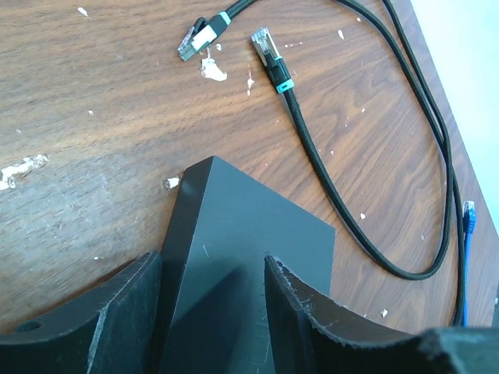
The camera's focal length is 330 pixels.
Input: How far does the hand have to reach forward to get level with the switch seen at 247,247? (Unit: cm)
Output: 0.8 cm in the pointing direction.
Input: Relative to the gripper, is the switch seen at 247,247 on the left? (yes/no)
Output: No.
